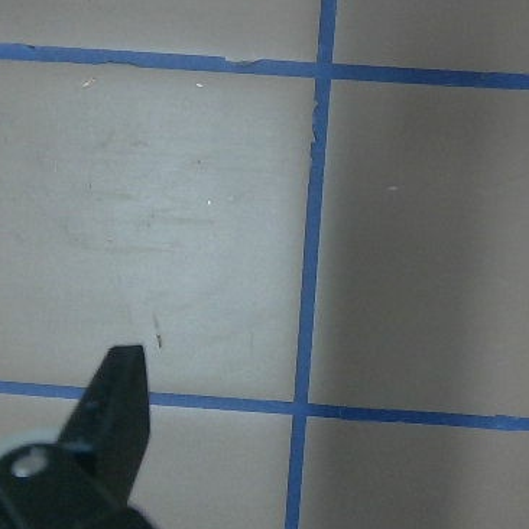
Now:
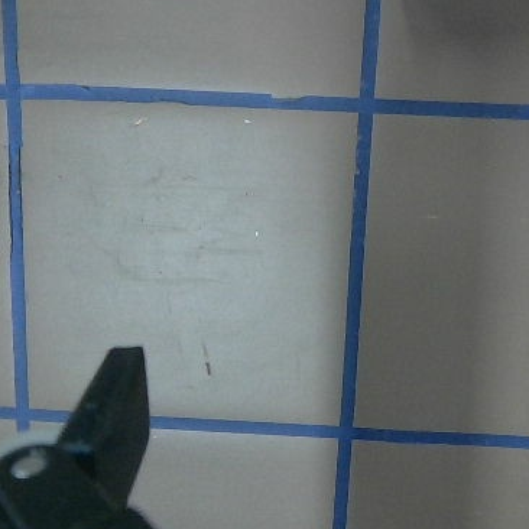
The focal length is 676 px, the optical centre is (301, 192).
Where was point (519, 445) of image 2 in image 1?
[478, 426]
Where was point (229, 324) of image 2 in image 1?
[181, 296]
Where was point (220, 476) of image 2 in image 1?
[172, 451]
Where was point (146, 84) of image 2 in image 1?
[95, 44]
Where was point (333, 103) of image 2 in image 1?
[289, 67]
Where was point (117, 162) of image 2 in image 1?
[65, 126]
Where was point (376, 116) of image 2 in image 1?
[334, 81]
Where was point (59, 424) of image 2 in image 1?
[8, 395]
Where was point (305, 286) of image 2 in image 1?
[259, 258]
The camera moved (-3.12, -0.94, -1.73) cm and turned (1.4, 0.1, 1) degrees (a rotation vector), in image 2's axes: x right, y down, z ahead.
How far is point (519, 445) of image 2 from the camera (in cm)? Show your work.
Match in image 1: (478, 426)
Lens distortion: small
Without the rotation = (478, 426) rotated by (-1.4, -0.1, -1) degrees = (483, 441)
Disparity in x = 483 - 519 = -36 px
Pixels from centre = 483 - 301 = 182 px
Depth = (focal length * move right - pixels from centre * move ahead) / disparity = (676 * (-3.12) - 182 * (-1.73)) / (-36) = (-2109.12 - (-314.86)) / (-36) = -1794.26 / (-36) = 49.8 cm
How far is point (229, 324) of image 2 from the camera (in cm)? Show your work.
Match in image 1: (181, 296)
Lens distortion: small
Without the rotation = (181, 296) rotated by (-1.4, -0.1, -1) degrees = (181, 315)
Disparity in x = 181 - 229 = -48 px
Pixels from centre = 181 - 301 = -120 px
Depth = (focal length * move right - pixels from centre * move ahead) / disparity = (676 * (-3.12) - (-120) * (-1.73)) / (-48) = (-2109.12 - 207.6) / (-48) = -2316.72 / (-48) = 48.3 cm
